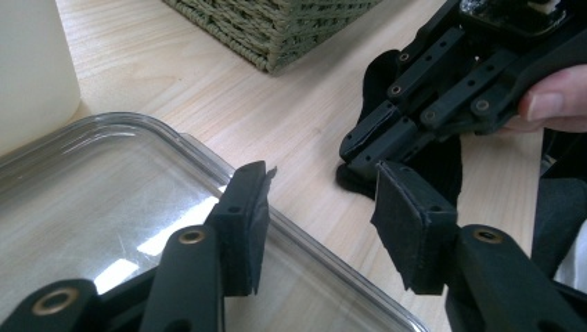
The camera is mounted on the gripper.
Give the range difference of the point at column 546, row 213 relative to the point at column 281, row 93. It's 0.078 m farther away.
Find the depth of the point at column 321, row 170. Depth: 0.173 m.
Compute the depth of the point at column 89, row 114 in camera coordinates. It's roughly 0.152 m from the lens.
Depth reading at the point at column 334, row 72? Looks like 0.231 m.
From the point at column 89, row 114, how far is the point at column 334, row 72? The distance is about 0.164 m.
the point at column 111, row 251 or the point at column 291, row 144 nearer to camera The point at column 111, row 251 sits closer.
